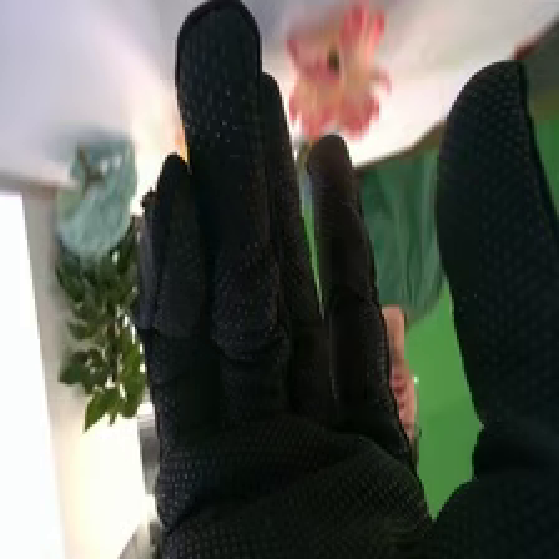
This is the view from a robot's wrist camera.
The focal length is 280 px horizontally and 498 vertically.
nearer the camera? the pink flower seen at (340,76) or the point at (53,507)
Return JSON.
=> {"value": "pink flower seen at (340,76)"}
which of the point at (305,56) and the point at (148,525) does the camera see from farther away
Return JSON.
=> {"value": "point at (148,525)"}
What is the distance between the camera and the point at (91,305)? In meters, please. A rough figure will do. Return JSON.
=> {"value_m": 2.4}
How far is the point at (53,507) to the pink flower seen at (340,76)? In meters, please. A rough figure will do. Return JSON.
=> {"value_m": 2.7}
